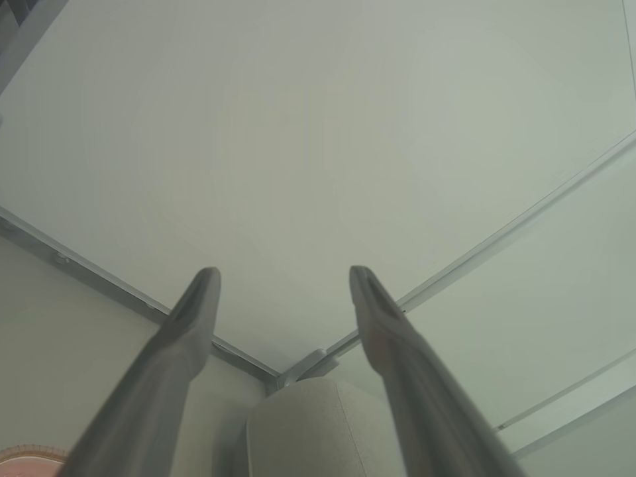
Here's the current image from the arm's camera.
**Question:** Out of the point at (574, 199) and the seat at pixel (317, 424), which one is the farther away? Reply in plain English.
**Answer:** The point at (574, 199) is more distant.

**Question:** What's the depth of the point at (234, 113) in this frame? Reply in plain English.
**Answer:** About 23.3 inches.

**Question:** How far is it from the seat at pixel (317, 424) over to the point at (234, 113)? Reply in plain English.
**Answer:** Just about 23.7 inches.

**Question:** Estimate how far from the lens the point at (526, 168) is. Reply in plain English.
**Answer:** Looks like 32.6 inches.

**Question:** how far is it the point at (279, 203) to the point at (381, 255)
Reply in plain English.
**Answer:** ~12.6 inches

